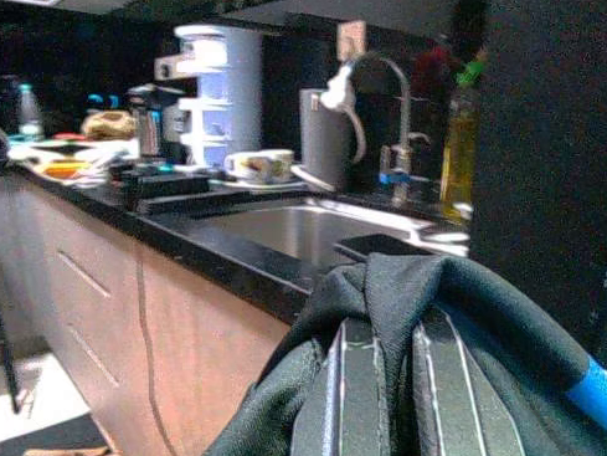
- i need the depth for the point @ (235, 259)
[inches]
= 25.9
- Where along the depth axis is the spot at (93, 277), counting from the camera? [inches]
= 45.0
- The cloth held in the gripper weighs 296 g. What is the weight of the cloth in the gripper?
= 296 g
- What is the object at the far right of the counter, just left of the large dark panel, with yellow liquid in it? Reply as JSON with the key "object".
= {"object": "bottle"}
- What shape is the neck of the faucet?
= The faucet's neck is a tall, curved arch.
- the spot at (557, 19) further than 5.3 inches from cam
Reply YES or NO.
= YES
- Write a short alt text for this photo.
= A gripper holds a dark cloth in front of a kitchen counter.
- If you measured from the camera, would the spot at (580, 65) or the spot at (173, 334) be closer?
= spot at (580, 65)
